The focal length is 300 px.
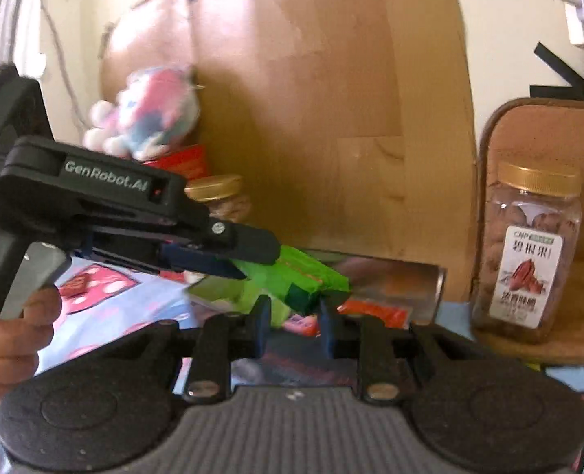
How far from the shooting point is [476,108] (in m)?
0.271

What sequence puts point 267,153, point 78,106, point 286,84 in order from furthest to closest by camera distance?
point 78,106
point 267,153
point 286,84

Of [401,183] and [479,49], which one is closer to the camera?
[479,49]

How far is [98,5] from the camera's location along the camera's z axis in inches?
18.98

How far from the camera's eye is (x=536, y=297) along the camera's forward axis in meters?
0.203

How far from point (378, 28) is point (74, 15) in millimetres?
851

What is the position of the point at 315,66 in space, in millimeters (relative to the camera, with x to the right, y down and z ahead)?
(30, -215, 341)

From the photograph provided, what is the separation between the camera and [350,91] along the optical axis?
1.098 feet

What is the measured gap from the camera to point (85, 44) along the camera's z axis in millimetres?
559

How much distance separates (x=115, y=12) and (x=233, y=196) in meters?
0.580

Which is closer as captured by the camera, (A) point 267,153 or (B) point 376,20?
(B) point 376,20

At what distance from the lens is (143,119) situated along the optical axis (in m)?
0.375

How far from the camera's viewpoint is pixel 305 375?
0.651 feet

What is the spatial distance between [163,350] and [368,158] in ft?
1.126

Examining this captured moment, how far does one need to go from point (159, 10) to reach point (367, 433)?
2.102ft

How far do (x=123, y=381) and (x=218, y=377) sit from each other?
0.071ft

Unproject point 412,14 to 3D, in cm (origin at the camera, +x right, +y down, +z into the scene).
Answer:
(13.7, -25.0, 25.5)

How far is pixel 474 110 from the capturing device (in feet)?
0.896

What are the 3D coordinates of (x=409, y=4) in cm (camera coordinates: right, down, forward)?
(13.4, -26.4, 25.0)

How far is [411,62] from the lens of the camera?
0.930 ft

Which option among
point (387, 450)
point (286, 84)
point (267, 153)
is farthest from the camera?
point (267, 153)

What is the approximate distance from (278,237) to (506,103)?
1.221 feet

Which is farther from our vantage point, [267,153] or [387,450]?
[267,153]
